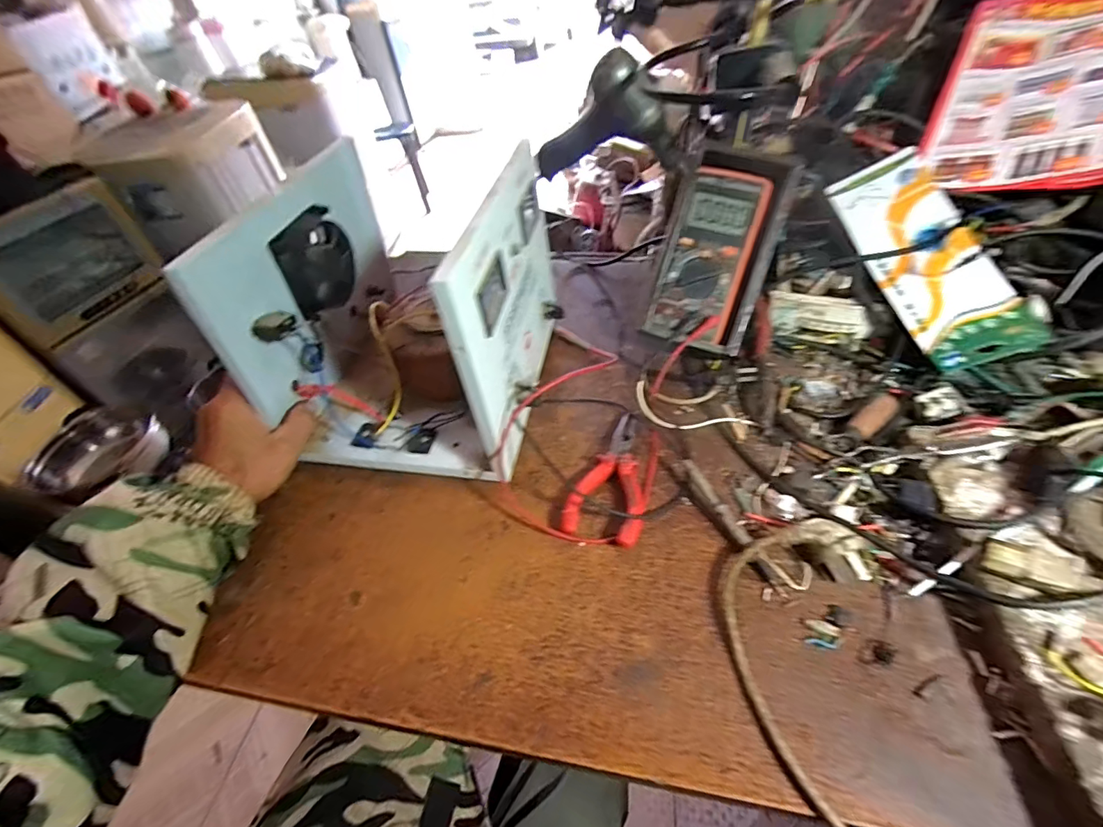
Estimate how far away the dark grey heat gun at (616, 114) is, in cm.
53.6
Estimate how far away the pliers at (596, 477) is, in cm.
42.9
